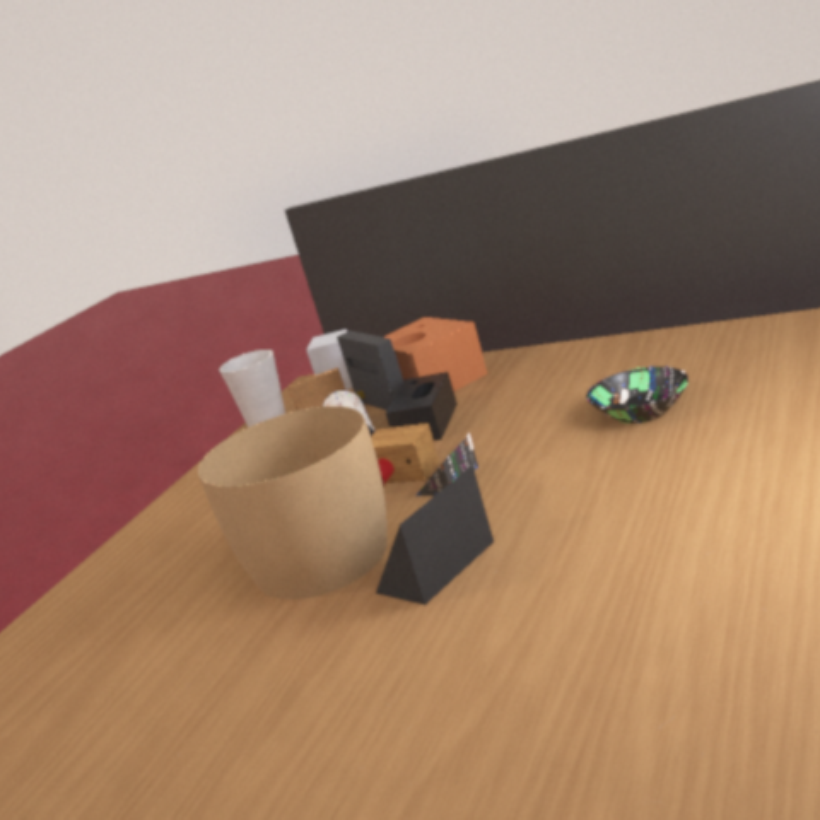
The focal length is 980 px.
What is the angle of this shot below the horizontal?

Approx. 20 deg.

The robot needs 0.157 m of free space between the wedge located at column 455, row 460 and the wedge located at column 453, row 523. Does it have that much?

No.

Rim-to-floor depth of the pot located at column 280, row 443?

Approx. 0.123 m.

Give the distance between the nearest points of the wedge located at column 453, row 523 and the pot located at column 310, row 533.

Approx. 0.031 m.

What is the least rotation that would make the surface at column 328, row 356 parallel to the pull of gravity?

Approx. 0 deg.

